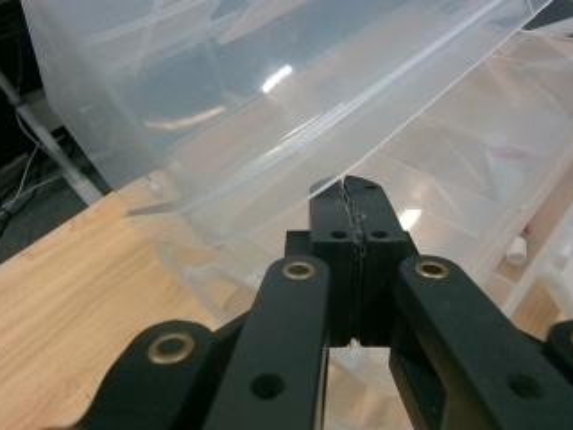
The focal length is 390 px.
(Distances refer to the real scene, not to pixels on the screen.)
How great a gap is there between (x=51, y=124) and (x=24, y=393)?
1.447 m

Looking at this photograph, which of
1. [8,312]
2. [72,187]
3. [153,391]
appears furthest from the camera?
[72,187]

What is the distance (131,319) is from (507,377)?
0.320 meters

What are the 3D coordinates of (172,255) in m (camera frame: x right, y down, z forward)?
(-0.103, 0.037, 0.364)

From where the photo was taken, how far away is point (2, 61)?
4.904 ft

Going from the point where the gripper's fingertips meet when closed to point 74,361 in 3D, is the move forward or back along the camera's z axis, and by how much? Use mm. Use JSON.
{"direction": "forward", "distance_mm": 197}

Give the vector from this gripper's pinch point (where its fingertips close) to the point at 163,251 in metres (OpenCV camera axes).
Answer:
(-0.131, 0.032, 0.260)

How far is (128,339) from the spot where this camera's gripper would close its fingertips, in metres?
0.262

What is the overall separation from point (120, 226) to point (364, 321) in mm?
368

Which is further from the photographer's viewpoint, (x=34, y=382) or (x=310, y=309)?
(x=34, y=382)

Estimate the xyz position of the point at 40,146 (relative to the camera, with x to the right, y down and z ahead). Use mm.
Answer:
(-950, -267, 1567)

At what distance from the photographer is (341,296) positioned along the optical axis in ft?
0.291

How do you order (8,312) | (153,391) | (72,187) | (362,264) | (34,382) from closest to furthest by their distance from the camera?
1. (153,391)
2. (362,264)
3. (34,382)
4. (8,312)
5. (72,187)

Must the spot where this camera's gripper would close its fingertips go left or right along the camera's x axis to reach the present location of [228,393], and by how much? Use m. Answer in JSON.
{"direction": "left", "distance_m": 0.025}

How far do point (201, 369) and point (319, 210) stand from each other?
0.057m

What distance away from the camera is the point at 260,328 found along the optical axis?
0.062 m

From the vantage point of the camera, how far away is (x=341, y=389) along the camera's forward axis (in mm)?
249

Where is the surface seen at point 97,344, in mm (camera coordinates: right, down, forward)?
(-147, 102, 313)

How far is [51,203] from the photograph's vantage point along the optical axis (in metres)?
1.614

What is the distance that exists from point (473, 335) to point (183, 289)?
0.303 metres

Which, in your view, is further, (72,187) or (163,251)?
(72,187)

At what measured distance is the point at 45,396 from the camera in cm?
29.1

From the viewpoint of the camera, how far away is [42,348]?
0.322 meters

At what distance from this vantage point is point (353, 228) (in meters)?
0.094

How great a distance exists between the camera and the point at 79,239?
40.6cm

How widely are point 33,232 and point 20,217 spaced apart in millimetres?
135
